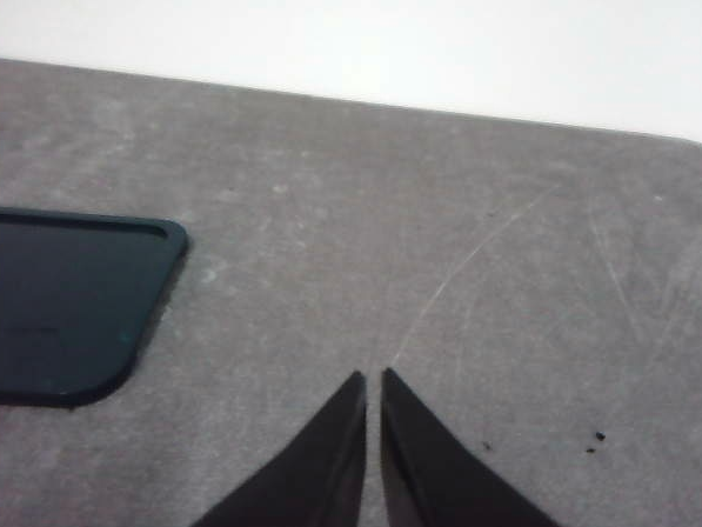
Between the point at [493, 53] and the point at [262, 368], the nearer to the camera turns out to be the point at [262, 368].
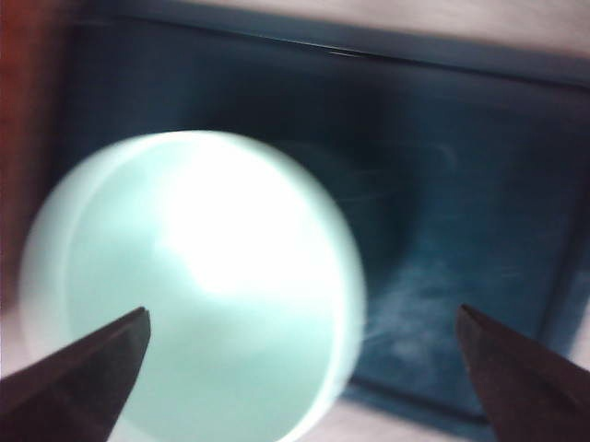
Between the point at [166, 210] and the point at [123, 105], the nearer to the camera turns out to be the point at [166, 210].
